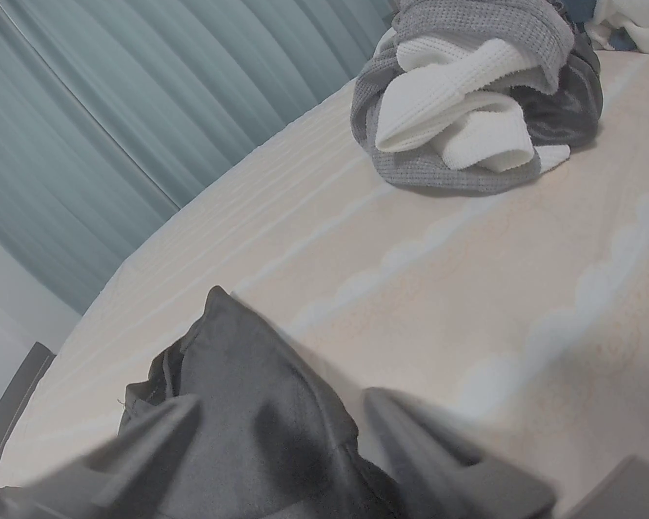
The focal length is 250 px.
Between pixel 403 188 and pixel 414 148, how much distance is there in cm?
4.1

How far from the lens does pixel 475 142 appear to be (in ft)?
0.393

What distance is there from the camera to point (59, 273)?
1.393 meters

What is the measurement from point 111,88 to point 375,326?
1.698m

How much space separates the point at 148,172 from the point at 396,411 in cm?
162.6

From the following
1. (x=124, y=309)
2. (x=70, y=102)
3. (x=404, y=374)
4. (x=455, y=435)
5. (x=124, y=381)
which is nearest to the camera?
(x=455, y=435)

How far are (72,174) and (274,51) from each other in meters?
1.445

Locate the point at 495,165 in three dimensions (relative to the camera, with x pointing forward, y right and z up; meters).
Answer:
(0.122, 0.093, 0.049)

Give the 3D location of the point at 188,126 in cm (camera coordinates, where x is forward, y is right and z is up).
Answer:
(113.0, -69.9, 72.4)

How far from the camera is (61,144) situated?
0.953 meters

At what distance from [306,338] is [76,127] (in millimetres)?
1842

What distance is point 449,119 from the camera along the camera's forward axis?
12.1 cm

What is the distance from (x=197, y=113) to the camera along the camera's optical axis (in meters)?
1.109

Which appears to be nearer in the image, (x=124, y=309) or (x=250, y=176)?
(x=124, y=309)

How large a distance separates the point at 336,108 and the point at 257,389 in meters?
0.663

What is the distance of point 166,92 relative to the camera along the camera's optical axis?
3.314 feet

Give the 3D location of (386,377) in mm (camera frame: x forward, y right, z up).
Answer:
(96, 26, -46)

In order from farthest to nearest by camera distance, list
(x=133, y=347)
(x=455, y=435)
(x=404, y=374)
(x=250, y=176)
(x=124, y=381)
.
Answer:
1. (x=250, y=176)
2. (x=133, y=347)
3. (x=124, y=381)
4. (x=404, y=374)
5. (x=455, y=435)

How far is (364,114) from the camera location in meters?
0.226

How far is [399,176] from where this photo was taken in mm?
169

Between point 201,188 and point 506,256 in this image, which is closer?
point 506,256

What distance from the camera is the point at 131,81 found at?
0.922 m

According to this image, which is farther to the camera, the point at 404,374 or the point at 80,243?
the point at 80,243
